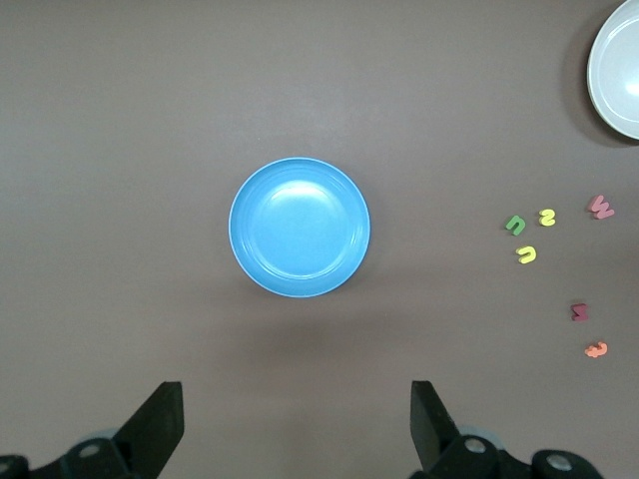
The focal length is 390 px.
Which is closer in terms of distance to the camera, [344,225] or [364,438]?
[344,225]

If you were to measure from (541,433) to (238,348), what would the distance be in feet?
1.644

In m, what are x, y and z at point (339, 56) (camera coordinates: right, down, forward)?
(0.024, -0.258, 0.530)

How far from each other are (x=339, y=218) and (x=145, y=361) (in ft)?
1.212

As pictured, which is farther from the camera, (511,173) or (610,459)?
(610,459)

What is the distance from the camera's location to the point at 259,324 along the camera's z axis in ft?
1.912

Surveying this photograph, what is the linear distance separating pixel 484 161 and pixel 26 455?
836mm

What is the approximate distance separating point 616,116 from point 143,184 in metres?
0.672

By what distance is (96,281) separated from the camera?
0.571 metres

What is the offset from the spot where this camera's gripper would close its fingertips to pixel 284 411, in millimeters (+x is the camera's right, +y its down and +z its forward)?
(-50, 200, 439)

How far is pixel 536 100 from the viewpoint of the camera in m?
0.541

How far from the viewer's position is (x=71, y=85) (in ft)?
1.741

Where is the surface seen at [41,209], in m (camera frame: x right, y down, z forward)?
(-0.407, -0.050, 0.554)

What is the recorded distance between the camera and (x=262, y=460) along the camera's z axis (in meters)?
0.615

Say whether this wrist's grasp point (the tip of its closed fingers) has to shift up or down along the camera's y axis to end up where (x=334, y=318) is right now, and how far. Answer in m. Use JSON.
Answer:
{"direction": "down", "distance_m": 0.051}

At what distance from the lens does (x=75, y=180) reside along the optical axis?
0.549 m

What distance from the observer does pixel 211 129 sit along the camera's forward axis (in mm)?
542

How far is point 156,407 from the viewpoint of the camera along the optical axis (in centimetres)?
12.8

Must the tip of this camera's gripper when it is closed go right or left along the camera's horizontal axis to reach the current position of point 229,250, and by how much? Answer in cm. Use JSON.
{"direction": "left", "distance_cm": 12.6}

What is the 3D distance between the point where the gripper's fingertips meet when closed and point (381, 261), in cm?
42.0

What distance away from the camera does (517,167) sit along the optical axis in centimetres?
55.5

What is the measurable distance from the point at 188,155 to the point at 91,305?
270mm

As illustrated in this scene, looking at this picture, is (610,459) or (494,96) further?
(610,459)

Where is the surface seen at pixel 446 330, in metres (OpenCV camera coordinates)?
(0.189, 0.132, 0.588)

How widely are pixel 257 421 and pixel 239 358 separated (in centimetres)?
10.8
